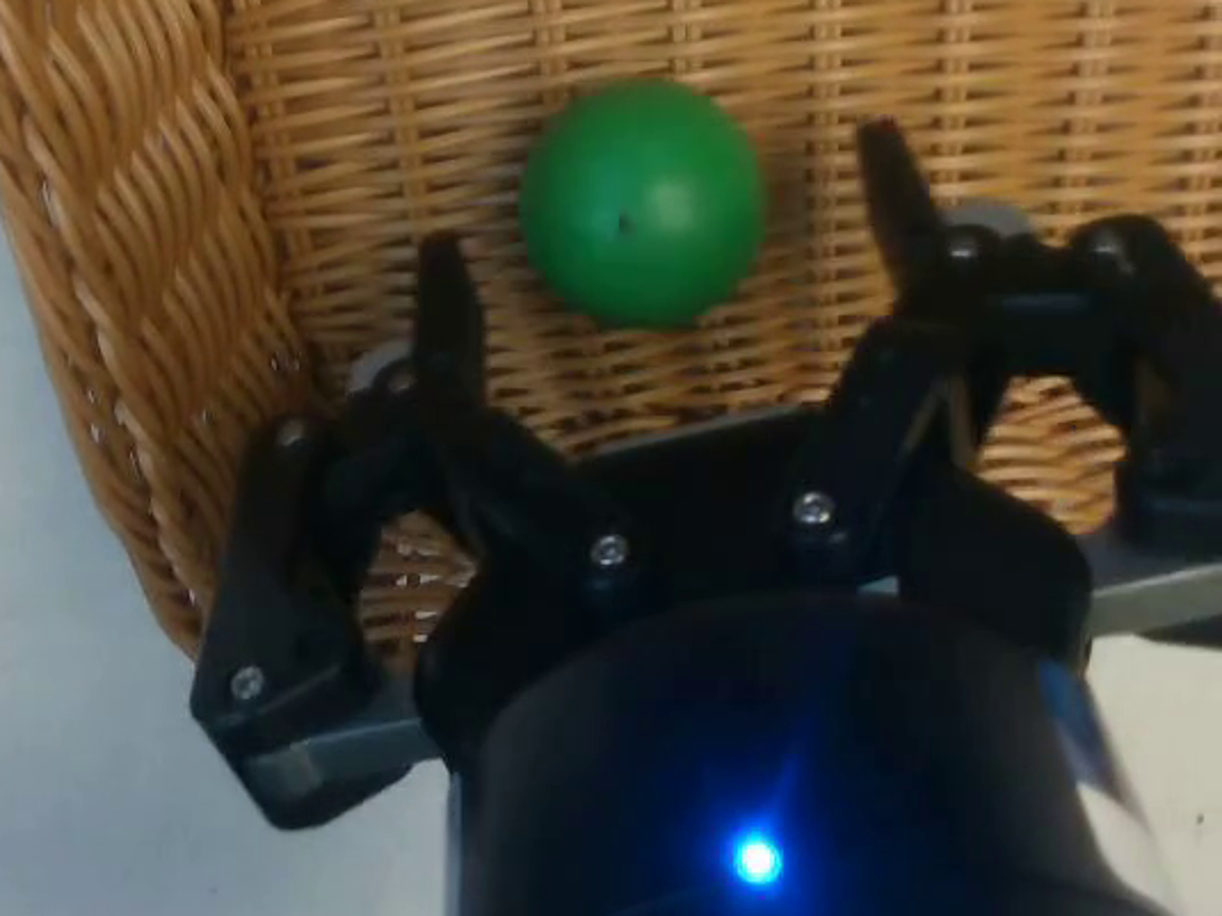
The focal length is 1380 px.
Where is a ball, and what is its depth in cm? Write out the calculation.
Pixel: (642, 202)
Edges: (641, 81), (641, 327)
Apparent span = 327 − 81 = 246 px
Real span ≈ 4.6 cm
Depth = focal length × real span ÷ apparent span = 1380 × 4.6 ÷ 246 = 25.8 cm
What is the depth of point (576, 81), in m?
0.265
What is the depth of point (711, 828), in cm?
10.7
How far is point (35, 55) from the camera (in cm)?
21.5
